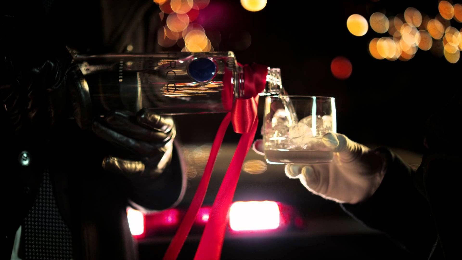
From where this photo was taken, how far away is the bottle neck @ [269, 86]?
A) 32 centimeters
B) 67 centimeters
B
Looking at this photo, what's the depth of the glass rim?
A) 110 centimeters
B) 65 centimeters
B
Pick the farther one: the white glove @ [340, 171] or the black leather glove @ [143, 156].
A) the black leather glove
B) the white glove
B
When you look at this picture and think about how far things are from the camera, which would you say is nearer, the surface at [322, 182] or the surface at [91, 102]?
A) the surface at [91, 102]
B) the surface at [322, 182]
A
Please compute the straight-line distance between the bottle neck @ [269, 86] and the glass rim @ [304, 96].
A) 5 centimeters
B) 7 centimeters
A
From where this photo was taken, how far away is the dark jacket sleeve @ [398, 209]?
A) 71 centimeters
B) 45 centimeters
A
